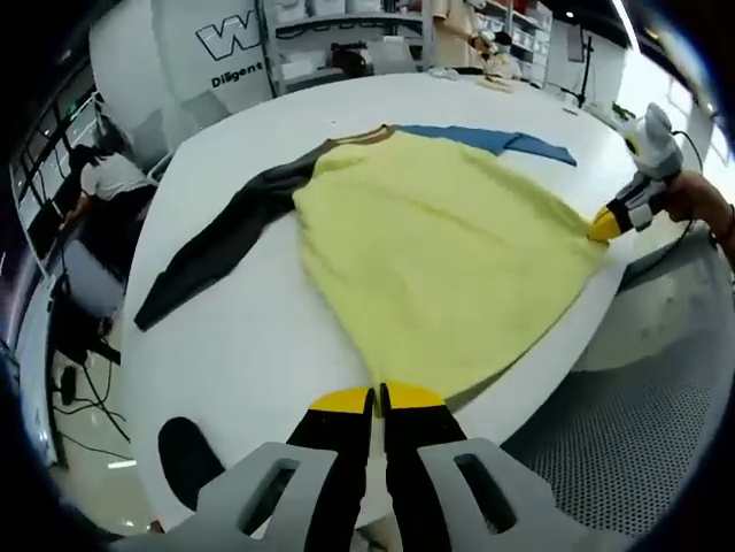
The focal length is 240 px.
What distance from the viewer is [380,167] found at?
320 millimetres

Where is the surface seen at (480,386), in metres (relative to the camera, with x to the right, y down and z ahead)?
(0.081, 0.083, 0.156)

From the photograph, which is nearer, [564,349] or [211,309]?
[564,349]

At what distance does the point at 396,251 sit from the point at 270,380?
0.525 ft

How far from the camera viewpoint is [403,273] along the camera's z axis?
208 mm

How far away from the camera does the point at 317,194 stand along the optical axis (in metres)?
0.29

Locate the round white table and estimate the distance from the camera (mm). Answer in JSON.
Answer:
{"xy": [241, 345], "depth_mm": 192}

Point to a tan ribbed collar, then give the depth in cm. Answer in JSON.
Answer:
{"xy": [365, 136], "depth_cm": 39.9}

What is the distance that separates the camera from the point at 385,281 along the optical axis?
20.4 centimetres

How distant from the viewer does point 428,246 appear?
23.3 centimetres

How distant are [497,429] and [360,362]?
0.399ft

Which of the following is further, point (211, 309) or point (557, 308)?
point (211, 309)

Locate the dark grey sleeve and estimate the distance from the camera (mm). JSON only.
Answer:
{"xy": [218, 248], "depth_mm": 245}

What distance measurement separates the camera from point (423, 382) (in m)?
0.15

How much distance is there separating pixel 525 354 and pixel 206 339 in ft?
0.97

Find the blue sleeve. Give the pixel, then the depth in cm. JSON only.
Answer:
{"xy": [505, 143], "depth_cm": 37.8}

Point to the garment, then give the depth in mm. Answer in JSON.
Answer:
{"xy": [442, 248], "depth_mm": 231}

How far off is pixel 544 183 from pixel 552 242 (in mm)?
154

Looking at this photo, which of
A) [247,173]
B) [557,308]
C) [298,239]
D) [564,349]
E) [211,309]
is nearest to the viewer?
[564,349]

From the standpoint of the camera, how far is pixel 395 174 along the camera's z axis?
310mm

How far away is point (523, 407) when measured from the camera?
14.5 centimetres

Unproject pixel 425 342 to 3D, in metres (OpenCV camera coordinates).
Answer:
(0.039, 0.049, 0.173)
